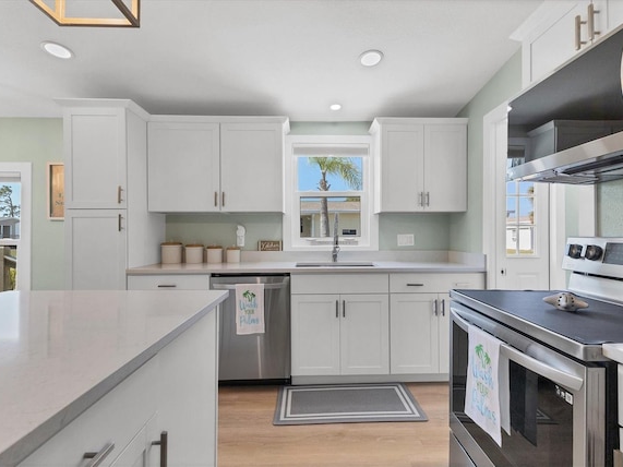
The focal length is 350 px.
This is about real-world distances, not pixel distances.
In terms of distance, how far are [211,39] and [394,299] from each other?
2.24m

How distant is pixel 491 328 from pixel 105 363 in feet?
3.98

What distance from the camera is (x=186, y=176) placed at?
9.98 ft

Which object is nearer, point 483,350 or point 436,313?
point 483,350

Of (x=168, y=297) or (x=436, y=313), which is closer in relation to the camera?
(x=168, y=297)

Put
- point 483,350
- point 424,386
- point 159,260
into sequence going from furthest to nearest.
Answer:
1. point 159,260
2. point 424,386
3. point 483,350

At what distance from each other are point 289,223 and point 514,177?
2.14 metres

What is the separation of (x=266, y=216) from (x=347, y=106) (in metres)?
1.25

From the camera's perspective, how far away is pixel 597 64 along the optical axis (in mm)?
1163

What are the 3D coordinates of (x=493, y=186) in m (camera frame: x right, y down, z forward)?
(1.34, -0.35, 2.57)

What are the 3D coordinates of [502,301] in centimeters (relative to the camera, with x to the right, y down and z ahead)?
(77, 27, 141)

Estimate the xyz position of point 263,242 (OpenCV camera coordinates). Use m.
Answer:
(-0.46, 0.09, 3.39)

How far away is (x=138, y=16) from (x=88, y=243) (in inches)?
80.5

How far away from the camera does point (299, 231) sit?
11.3 ft

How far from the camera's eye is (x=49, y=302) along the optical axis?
1217 millimetres

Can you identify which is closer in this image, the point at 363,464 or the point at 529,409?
the point at 529,409

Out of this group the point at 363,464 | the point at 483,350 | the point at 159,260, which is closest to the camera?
the point at 483,350

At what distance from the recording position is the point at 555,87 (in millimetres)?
1357

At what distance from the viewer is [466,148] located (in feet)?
9.91

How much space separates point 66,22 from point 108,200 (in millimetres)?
1823

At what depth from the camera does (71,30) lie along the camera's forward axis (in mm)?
2319

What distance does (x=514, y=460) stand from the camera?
1.12m

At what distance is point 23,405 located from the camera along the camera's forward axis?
49cm
